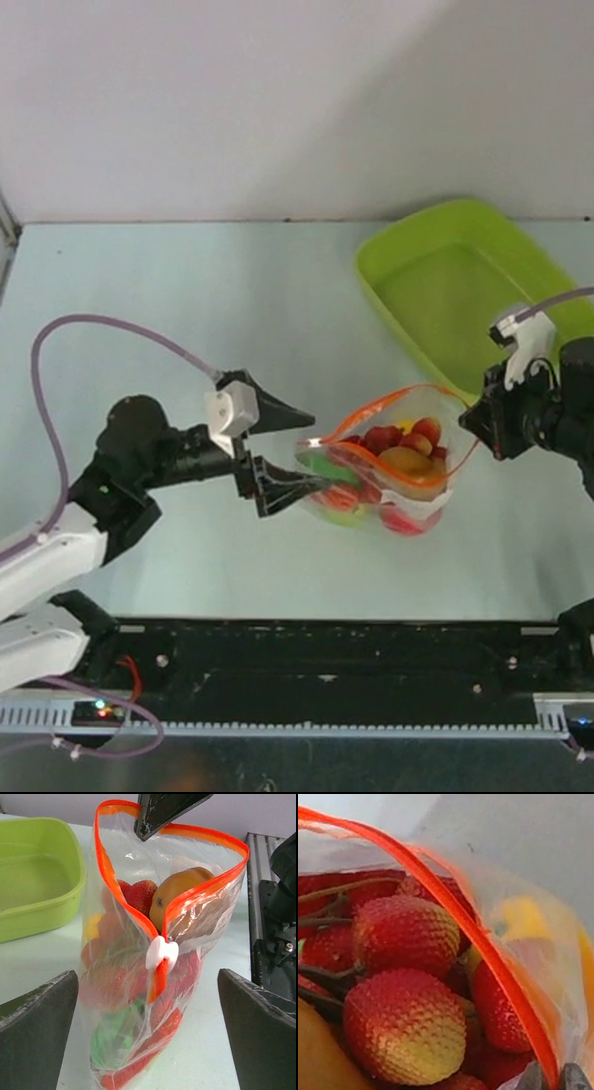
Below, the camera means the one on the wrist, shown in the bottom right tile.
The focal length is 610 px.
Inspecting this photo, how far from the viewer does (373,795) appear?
43.1 cm

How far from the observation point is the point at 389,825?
422mm

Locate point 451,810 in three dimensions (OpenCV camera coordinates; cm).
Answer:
(0.6, -8.4, 40.8)

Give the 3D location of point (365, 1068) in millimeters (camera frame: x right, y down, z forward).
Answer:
(-23, 38, 185)

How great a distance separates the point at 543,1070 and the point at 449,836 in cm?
29.3

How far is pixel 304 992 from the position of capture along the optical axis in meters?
0.193

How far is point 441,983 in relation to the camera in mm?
191

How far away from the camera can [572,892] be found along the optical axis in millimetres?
365

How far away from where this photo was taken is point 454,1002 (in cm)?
18.6

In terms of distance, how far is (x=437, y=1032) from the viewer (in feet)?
0.583

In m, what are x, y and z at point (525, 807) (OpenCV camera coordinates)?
(0.051, -0.084, 0.390)

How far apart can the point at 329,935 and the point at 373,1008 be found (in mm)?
42

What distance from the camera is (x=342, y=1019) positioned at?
187mm

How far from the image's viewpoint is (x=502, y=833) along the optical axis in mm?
391
